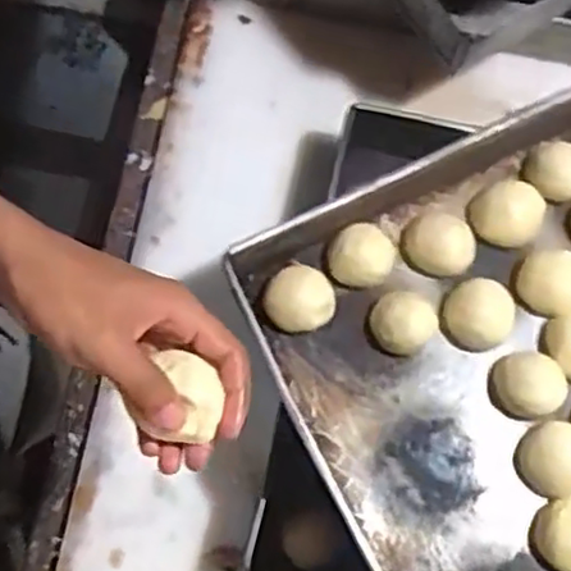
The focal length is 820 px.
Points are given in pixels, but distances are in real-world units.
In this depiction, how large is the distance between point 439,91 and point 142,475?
0.47m

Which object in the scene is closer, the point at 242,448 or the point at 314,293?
the point at 314,293

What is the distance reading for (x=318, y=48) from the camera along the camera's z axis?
2.793 feet

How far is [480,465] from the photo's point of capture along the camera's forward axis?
64.1 centimetres

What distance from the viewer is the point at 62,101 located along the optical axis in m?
2.01

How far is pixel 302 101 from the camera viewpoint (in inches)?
31.87

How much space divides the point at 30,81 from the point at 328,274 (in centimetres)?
162.4

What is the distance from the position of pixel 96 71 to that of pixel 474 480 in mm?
1642

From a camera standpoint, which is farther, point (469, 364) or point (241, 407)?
point (469, 364)

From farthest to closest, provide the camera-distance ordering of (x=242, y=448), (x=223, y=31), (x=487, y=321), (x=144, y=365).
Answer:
(x=223, y=31)
(x=242, y=448)
(x=487, y=321)
(x=144, y=365)

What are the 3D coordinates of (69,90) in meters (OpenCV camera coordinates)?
(-0.536, -0.485, 2.012)

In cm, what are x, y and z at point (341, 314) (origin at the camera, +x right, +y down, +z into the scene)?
(4.5, 2.3, 66.5)

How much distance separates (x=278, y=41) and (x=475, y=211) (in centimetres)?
30.0

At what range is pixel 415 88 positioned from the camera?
83.6 cm

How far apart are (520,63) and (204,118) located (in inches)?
12.89

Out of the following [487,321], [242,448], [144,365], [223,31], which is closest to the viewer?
[144,365]

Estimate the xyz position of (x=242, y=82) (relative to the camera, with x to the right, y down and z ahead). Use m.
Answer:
(-0.043, -0.205, 0.822)

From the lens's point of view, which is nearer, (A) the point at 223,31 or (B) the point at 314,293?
(B) the point at 314,293

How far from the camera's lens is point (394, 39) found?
32.36 inches

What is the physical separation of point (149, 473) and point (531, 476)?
30.8 cm

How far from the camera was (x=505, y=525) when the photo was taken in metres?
0.63

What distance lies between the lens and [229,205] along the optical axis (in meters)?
0.78

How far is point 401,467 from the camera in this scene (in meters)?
0.63
